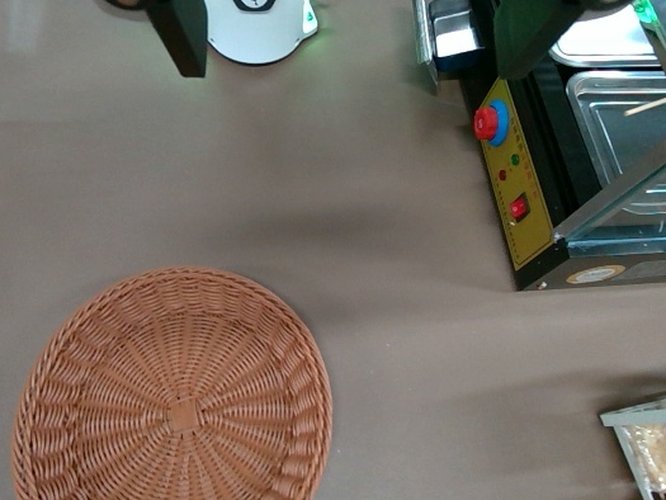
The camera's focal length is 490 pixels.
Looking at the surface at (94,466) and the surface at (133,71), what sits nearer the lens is the surface at (94,466).
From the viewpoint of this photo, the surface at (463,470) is 52.8 centimeters away.
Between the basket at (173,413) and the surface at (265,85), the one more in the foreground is the basket at (173,413).
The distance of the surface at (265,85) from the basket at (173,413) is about 44.8 centimeters.
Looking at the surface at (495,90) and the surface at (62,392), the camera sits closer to the surface at (62,392).
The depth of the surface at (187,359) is 52.2 centimeters.
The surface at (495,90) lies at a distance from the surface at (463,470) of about 45.0 centimeters.
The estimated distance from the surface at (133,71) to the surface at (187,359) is 41.7 centimeters.
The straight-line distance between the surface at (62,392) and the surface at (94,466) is 7.7 centimeters.
